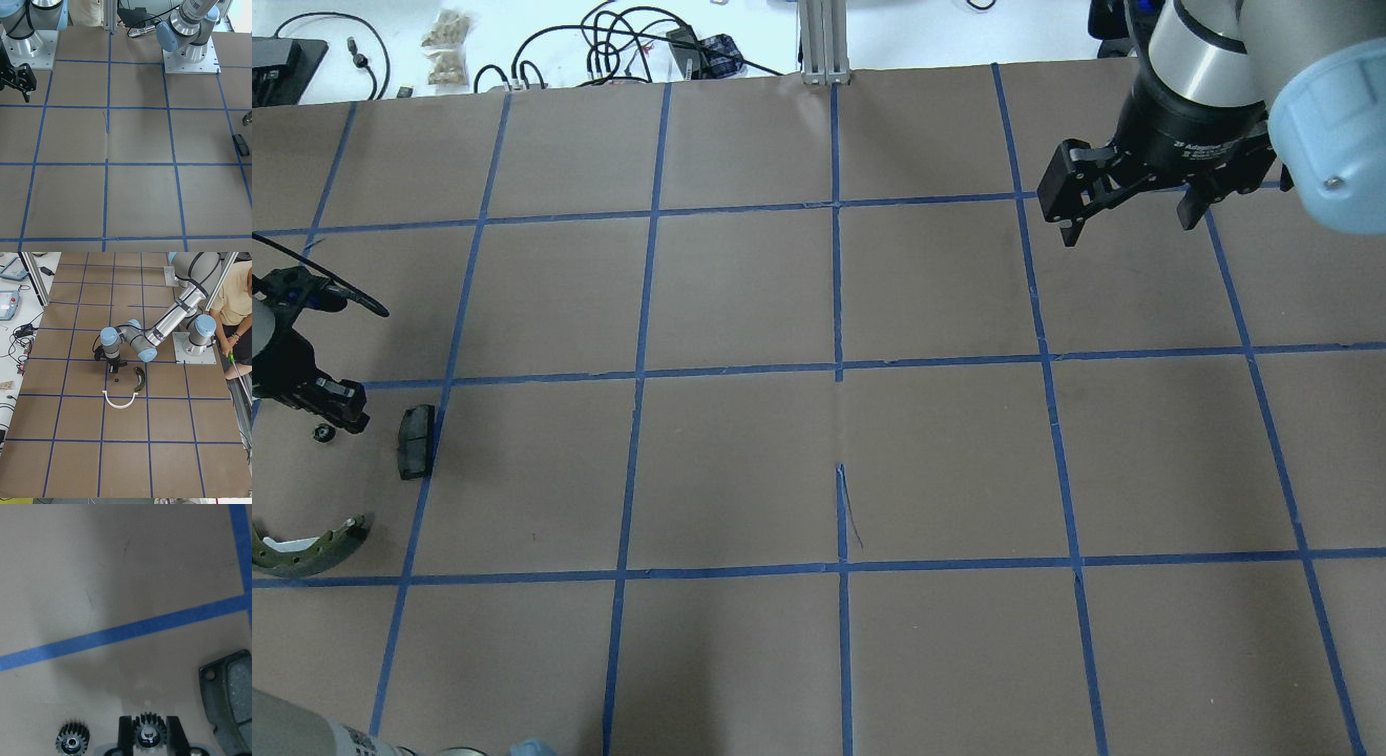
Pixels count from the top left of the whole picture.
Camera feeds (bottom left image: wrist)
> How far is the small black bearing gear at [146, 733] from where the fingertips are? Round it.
Estimated at 1 centimeter.
